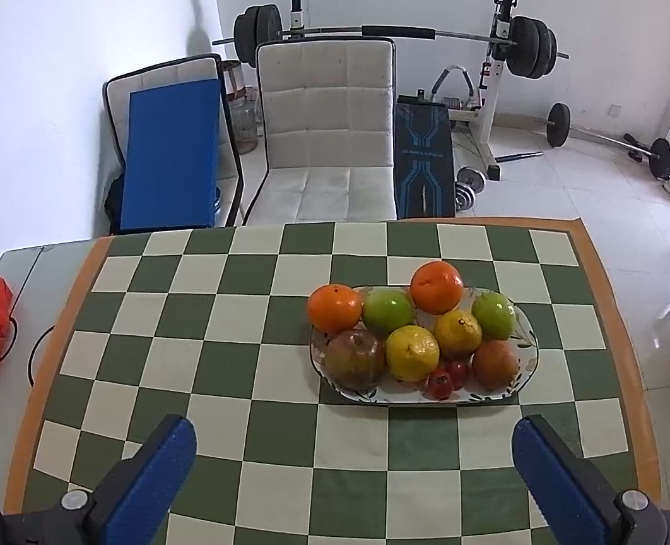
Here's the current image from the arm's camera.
**The brown pomegranate at (354, 359) vs the white chair at (325, 127): is the first one farther from the camera?**
No.

**Compute the norm of the vector from the green-and-white checkered mat at (284, 481) to the white chair at (325, 127). Round it.**
~40 inches.

**How much further away from here is the spot at (599, 137) than the reddish orange fruit at (496, 363)? Round it.**
~69 inches.

**how far away is the oval white plate at (527, 356) from the camera in this shot
Round it.**
~17 inches.

